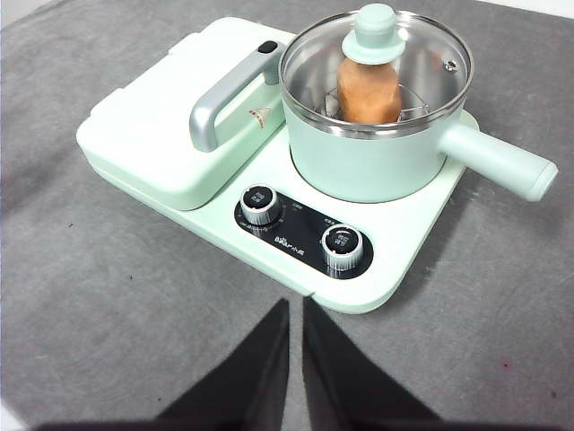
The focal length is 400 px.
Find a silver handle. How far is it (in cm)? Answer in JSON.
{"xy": [225, 98], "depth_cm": 36.2}
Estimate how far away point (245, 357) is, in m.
0.086
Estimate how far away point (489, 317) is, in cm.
35.1
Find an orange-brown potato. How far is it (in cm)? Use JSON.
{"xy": [368, 92], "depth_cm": 33.1}
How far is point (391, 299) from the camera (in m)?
0.369
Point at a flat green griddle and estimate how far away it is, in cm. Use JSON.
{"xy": [171, 126], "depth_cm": 40.1}
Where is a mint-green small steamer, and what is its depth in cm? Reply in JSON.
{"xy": [363, 157], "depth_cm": 31.7}
